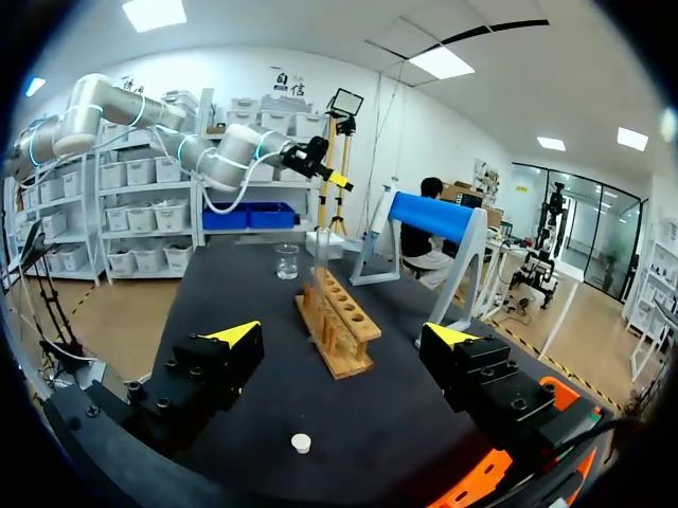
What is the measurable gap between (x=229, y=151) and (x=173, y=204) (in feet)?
5.279

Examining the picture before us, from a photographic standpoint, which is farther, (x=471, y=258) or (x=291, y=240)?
(x=291, y=240)

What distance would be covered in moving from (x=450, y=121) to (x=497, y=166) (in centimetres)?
199.2

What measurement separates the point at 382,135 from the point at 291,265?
2697 mm

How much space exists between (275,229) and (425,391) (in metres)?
1.861

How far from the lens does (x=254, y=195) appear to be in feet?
7.584

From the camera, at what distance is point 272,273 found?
62.7 centimetres

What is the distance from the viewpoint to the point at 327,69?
83.00 inches

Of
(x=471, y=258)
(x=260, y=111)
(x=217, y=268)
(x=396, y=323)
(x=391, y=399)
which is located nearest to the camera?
(x=391, y=399)

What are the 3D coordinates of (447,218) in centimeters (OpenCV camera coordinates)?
(19.9, -5.4, 39.1)

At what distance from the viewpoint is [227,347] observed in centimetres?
6.8

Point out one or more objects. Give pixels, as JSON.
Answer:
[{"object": "rack", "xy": [337, 323]}]

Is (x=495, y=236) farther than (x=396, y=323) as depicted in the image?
Yes

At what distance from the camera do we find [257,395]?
0.250 meters

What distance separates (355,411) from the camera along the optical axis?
0.807ft

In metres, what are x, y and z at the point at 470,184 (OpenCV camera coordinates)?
(2.494, -1.217, 3.742)

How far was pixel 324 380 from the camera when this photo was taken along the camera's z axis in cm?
29.8

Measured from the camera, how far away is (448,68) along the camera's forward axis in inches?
70.65
